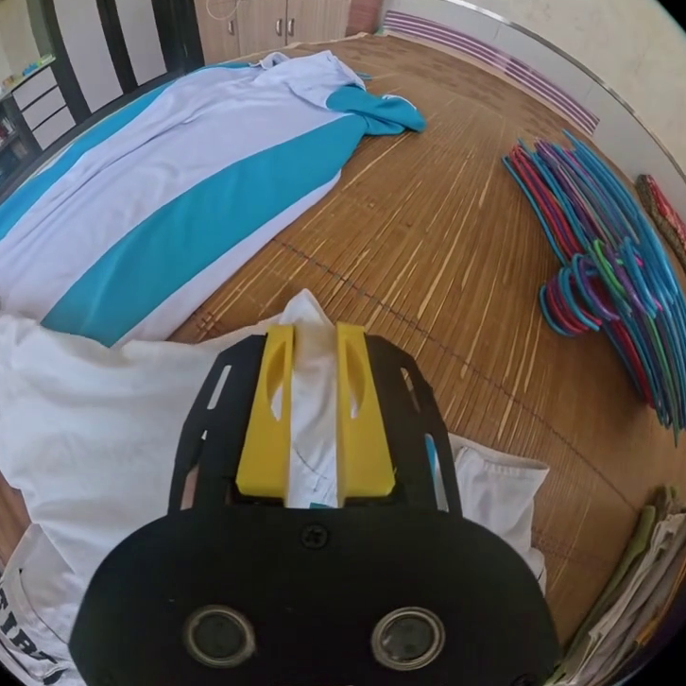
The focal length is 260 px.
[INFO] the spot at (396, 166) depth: 32.5 centimetres
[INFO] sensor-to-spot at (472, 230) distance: 30.4 centimetres
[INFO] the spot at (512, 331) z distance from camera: 26.1 centimetres
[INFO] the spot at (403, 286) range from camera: 25.3 centimetres
